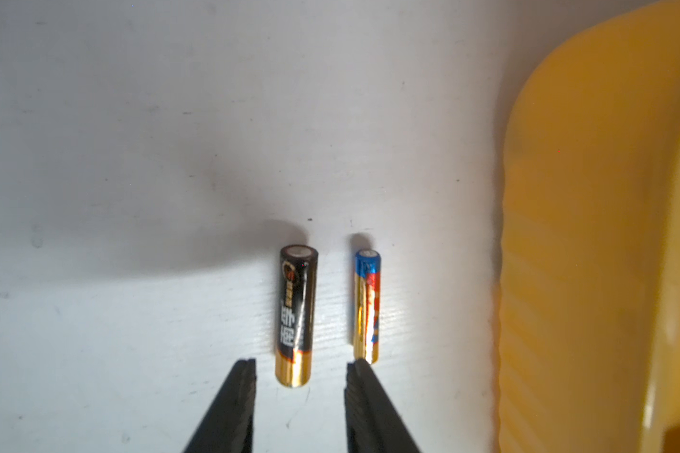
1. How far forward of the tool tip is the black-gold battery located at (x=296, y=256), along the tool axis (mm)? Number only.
28
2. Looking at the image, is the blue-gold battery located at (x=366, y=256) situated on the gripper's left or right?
right
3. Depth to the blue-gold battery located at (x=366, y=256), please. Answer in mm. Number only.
121
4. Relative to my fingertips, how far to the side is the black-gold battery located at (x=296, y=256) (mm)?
left by 3
